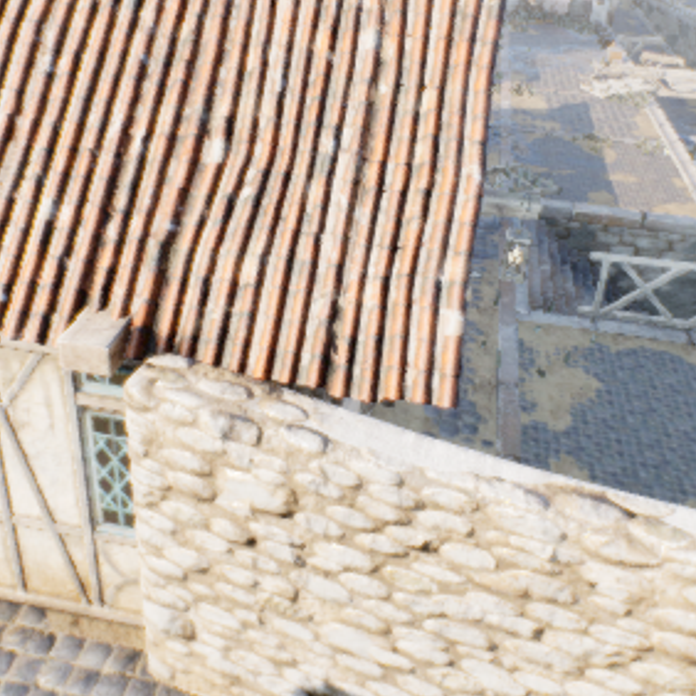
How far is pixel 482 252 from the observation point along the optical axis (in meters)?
13.9

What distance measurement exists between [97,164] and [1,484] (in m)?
2.79

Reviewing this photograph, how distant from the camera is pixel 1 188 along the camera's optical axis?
608 cm

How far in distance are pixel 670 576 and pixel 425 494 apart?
143 cm

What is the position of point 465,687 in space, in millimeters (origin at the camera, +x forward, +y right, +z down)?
(5758, 810, 2281)

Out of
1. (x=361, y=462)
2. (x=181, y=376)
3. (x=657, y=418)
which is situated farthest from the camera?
(x=657, y=418)

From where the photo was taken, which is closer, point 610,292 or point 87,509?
point 87,509

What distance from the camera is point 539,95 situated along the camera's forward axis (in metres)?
22.7

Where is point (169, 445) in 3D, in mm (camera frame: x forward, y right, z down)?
(5463, -1205, 622)

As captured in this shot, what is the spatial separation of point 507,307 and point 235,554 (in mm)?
7535

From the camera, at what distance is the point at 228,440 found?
524cm

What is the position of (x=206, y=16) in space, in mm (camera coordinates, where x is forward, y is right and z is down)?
(6221, -1167, -2755)

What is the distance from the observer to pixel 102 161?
6032mm

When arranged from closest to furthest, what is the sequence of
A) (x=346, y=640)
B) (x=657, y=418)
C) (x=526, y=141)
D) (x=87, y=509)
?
(x=346, y=640) < (x=87, y=509) < (x=657, y=418) < (x=526, y=141)

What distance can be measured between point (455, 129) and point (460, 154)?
0.20 metres

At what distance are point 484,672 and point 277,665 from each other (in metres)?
1.64

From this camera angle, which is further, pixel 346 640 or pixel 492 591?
pixel 346 640

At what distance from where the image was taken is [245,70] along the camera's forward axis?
20.0ft

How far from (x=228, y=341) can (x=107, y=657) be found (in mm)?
3287

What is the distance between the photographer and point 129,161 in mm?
6020

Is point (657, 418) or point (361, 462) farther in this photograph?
point (657, 418)

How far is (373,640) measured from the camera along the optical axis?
5.81 meters

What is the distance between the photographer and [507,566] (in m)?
5.03
